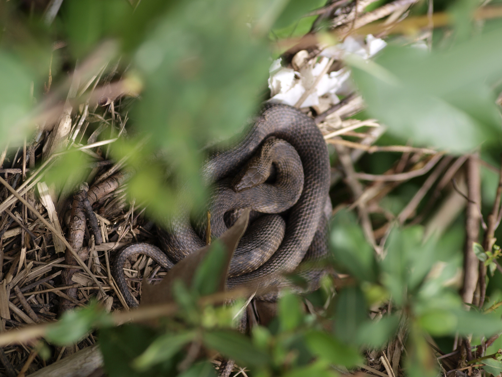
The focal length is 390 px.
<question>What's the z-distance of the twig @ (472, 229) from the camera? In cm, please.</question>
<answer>approx. 34.4 centimetres</answer>
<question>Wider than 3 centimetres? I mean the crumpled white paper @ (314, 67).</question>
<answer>yes</answer>
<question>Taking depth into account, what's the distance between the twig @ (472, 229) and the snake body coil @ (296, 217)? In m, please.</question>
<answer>approx. 0.153 metres</answer>
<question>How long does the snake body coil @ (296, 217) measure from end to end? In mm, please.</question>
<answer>approx. 228 millimetres</answer>
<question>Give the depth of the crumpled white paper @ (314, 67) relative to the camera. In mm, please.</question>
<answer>approx. 330 millimetres</answer>
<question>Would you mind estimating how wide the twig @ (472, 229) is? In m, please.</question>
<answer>approx. 0.011 metres</answer>
